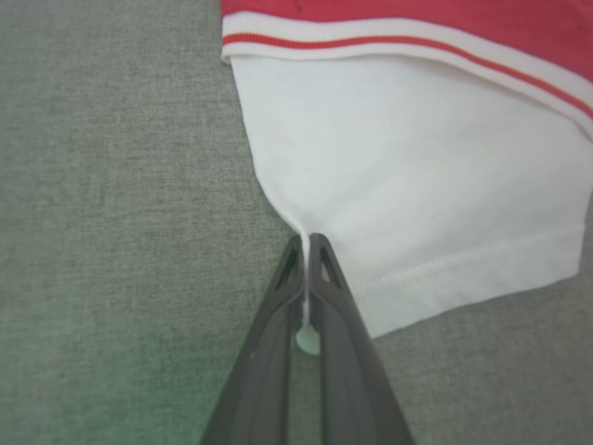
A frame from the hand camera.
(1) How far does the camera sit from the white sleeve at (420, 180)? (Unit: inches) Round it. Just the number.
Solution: 4
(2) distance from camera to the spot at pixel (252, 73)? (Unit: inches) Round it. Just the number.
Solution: 5
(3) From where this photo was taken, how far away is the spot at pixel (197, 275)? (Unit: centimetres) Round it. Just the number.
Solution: 10
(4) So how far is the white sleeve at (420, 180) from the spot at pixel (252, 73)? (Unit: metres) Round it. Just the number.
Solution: 0.08
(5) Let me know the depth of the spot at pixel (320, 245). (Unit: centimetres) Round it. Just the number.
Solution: 10
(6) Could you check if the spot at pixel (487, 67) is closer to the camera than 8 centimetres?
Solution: no
